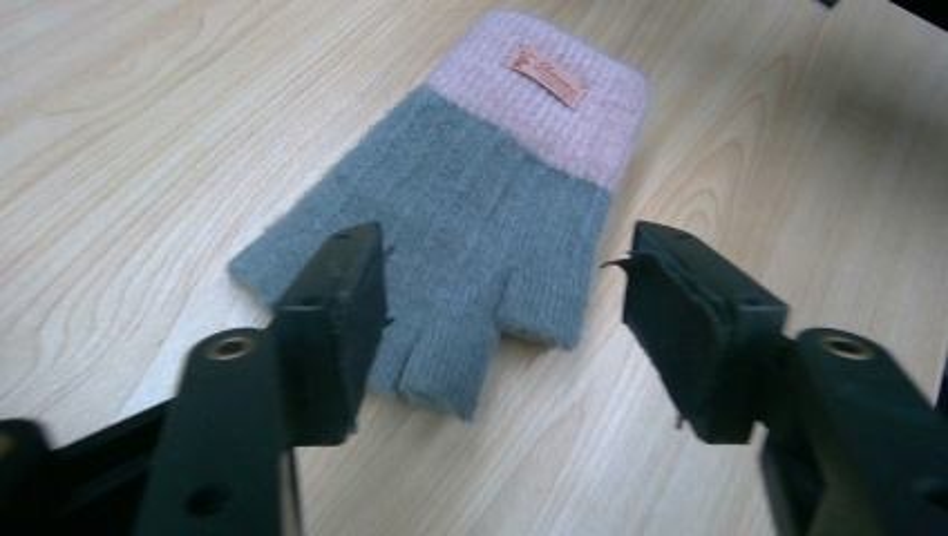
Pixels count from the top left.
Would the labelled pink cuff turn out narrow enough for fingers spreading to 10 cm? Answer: yep
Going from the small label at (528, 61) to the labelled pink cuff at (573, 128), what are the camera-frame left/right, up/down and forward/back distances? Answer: right 1.7 cm / down 2.6 cm / forward 0.1 cm
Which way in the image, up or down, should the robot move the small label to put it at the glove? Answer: down
